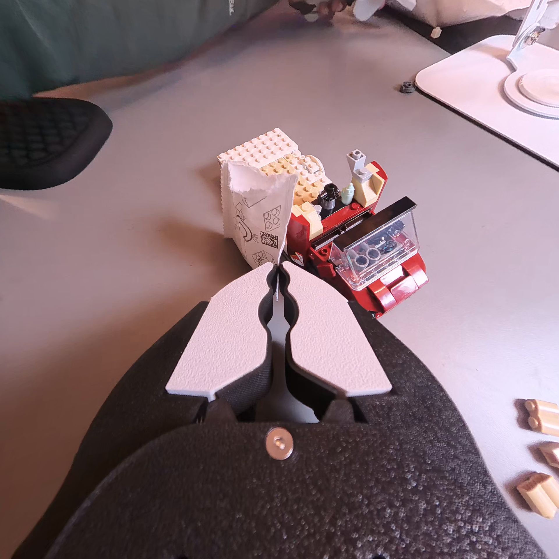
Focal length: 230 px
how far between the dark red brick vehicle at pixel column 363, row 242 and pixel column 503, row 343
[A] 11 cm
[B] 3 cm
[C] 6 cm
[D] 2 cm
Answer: A
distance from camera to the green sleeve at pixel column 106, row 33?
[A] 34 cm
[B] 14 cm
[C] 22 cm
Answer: C
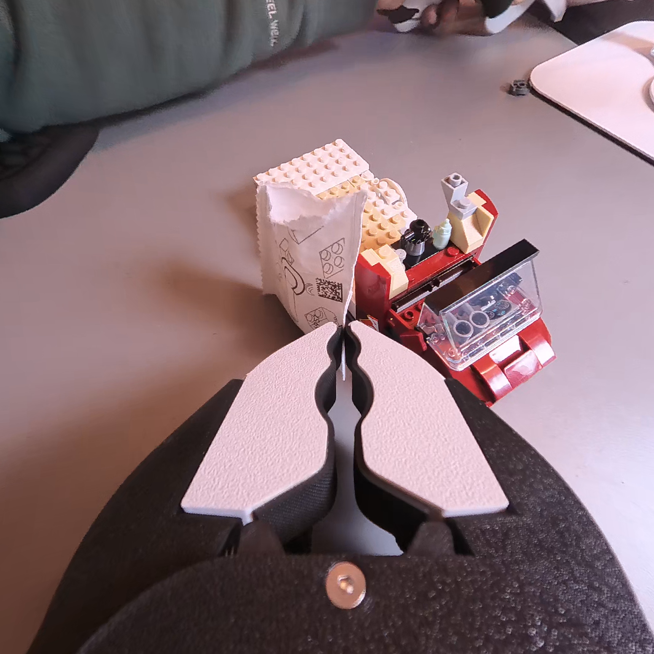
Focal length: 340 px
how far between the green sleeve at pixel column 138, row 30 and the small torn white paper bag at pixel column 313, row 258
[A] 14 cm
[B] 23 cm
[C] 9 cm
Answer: B
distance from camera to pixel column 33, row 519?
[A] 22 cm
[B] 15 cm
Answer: B
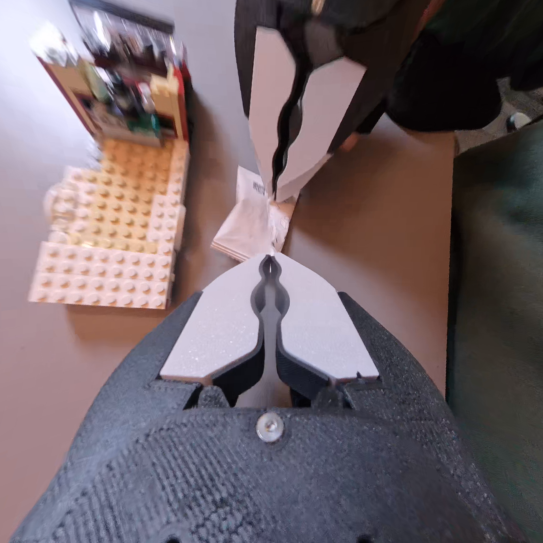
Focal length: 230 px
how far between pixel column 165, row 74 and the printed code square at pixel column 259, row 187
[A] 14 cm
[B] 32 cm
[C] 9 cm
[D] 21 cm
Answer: C
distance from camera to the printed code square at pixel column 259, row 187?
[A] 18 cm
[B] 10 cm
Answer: A
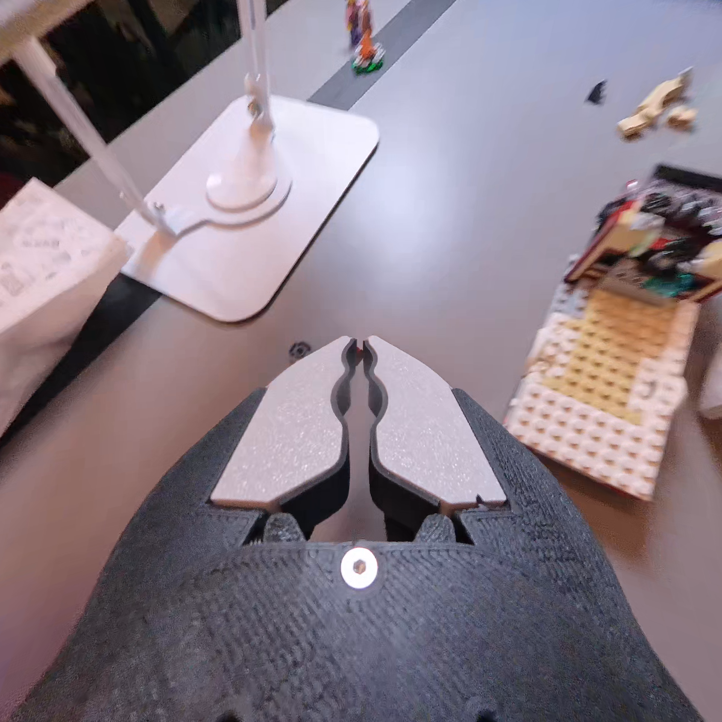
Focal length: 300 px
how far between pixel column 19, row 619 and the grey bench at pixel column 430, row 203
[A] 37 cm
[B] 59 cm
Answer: A
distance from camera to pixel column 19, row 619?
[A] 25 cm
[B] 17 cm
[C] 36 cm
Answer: B
